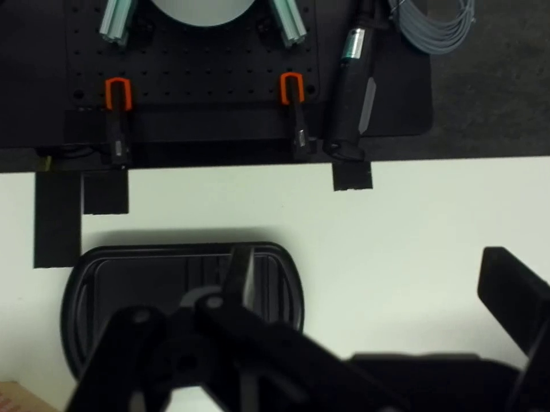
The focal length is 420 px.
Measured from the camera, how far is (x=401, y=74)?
55.6 centimetres

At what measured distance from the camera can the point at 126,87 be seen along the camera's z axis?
0.502 m

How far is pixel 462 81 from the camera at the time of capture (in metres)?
1.377

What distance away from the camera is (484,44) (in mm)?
1395

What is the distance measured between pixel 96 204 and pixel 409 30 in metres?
0.446

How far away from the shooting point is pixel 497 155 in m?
1.384

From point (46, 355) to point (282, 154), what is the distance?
0.360 metres

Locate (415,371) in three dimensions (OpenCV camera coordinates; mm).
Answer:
(31, 36, 91)

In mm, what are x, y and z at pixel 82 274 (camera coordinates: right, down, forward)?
(-203, 73, 448)

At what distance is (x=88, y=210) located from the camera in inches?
18.87

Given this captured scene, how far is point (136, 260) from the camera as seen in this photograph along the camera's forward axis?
47.9cm

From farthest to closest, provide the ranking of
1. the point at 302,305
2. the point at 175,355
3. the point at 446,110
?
the point at 446,110
the point at 302,305
the point at 175,355

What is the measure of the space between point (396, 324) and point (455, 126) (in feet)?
3.423

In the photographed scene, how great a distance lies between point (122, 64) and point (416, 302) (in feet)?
1.517

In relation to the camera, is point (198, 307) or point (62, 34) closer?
point (198, 307)

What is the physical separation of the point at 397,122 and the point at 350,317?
0.856 ft

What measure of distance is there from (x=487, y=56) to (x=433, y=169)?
1103 millimetres

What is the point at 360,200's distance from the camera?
51.6 centimetres

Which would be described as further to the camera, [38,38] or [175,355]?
[38,38]

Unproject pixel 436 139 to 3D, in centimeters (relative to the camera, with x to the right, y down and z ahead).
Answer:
(52.7, -21.7, 135.8)

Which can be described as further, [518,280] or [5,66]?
[5,66]

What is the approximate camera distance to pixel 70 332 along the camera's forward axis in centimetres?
44.2

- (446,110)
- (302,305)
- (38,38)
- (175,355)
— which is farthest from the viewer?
(446,110)
